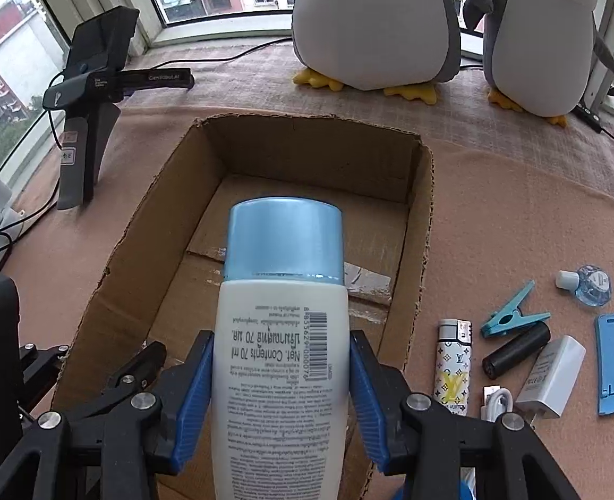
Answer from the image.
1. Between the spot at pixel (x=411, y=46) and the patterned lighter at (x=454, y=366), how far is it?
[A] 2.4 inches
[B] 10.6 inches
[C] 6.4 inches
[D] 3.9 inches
B
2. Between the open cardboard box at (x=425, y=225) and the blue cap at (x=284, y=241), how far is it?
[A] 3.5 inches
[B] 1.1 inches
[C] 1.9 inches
A
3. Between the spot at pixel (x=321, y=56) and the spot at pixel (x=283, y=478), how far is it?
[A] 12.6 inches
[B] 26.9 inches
A
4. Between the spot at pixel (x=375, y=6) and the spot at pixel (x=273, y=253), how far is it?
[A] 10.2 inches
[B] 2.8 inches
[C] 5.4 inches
A
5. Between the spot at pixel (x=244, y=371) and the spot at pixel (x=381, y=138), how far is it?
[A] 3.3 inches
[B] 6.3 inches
B
